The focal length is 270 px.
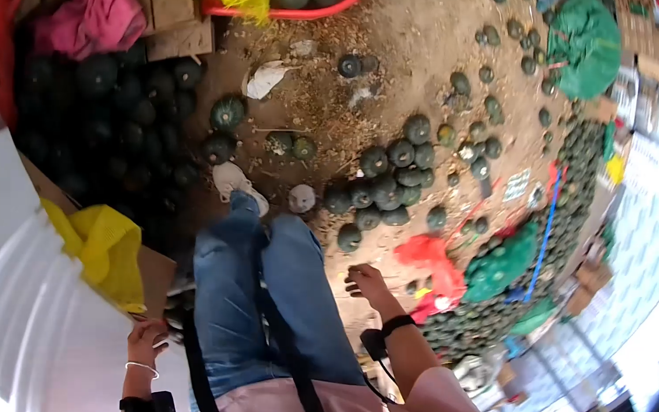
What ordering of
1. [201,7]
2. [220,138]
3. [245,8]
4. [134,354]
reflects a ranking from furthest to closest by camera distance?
1. [220,138]
2. [201,7]
3. [245,8]
4. [134,354]

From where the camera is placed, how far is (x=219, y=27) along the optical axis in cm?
62.4

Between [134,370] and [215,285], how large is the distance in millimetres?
241

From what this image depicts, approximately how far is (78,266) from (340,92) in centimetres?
87.9

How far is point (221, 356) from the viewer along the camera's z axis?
1.240 ft

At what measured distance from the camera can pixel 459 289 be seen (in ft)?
4.55

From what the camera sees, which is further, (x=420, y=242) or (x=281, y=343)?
(x=420, y=242)

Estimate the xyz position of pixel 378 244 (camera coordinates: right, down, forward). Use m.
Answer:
(0.224, 0.174, 1.208)

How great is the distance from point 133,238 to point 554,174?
2.29 metres

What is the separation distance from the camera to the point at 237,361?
0.38 metres

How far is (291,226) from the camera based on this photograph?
0.56m

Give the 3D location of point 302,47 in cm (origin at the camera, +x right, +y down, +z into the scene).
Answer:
(-7.5, -48.9, 73.5)

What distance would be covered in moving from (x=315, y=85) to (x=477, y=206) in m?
1.07

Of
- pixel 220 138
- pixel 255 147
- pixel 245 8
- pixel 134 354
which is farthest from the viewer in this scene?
pixel 255 147

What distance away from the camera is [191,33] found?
51.8 centimetres

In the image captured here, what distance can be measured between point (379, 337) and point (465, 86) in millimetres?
945

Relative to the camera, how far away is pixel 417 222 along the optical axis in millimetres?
1235

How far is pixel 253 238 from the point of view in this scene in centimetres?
63.1

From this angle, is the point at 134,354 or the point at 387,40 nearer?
the point at 134,354

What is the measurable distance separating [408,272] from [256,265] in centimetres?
97.1

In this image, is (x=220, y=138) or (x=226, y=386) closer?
(x=226, y=386)

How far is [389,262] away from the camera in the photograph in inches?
51.23

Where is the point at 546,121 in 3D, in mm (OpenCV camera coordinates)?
(1298, -450, 1152)
